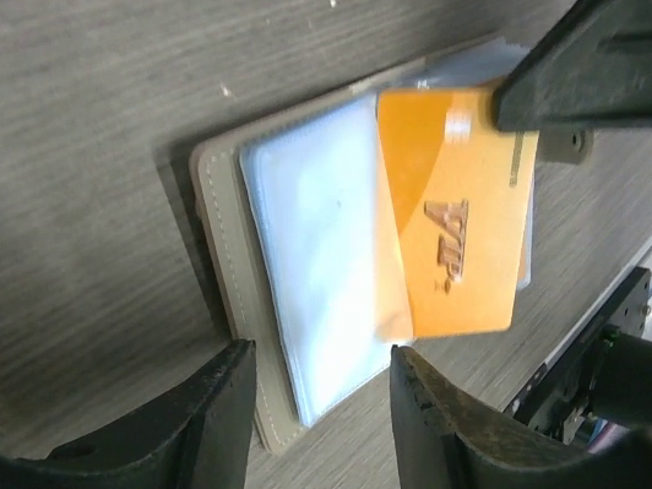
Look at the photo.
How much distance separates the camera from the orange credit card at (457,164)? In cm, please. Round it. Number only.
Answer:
17
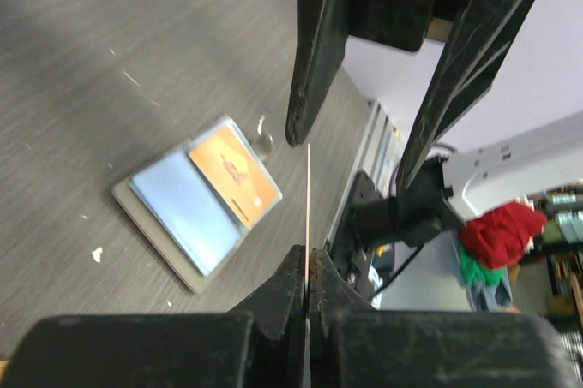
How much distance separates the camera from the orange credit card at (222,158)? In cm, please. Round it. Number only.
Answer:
34
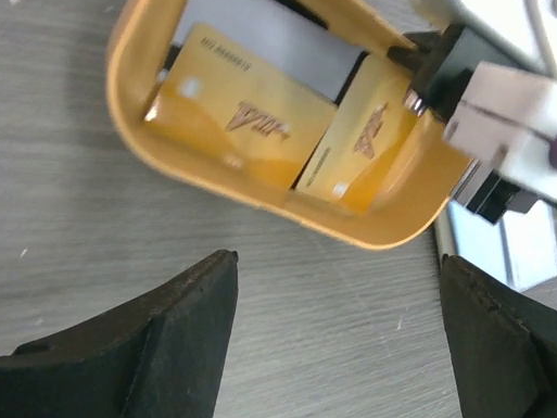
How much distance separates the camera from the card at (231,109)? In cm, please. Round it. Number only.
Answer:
22
